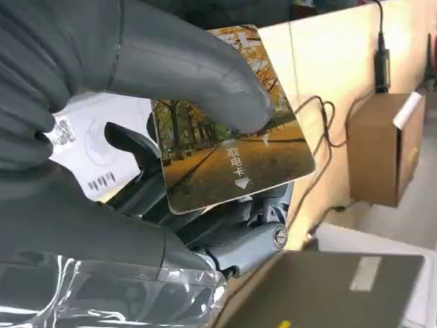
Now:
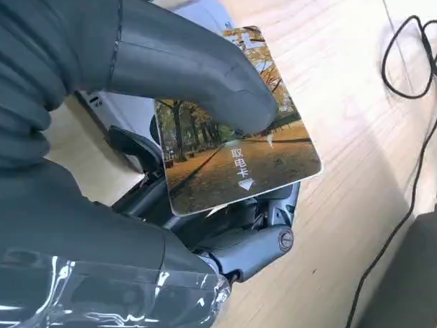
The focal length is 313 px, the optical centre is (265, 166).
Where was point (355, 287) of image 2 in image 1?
[221, 305]
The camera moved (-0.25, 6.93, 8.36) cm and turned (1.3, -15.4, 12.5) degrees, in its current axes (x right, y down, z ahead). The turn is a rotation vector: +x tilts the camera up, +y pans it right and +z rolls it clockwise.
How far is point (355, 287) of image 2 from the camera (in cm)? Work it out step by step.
Same point in image 1: (221, 305)
Lens distortion: small
Corrected for the turn = (221, 305) rotated by (-1.3, 15.4, -12.5) degrees = (338, 312)
Disparity in y = 312 - 287 = 25 px
Pixels from centre = 312 - 166 = 146 px
Depth = (focal length * move down - pixels from centre * move ahead) / disparity = (313 * 6.93 - 146 * 8.36) / 25 = (2169.09 - 1220.56) / 25 = 948.53 / 25 = 37.9 cm
